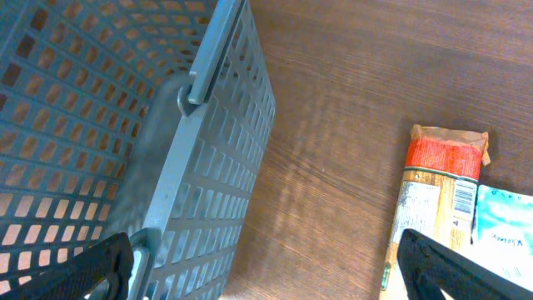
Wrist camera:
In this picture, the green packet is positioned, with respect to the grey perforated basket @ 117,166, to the right.
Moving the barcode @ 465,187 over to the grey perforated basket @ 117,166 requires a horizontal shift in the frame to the left.
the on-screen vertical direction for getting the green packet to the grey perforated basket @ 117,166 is up
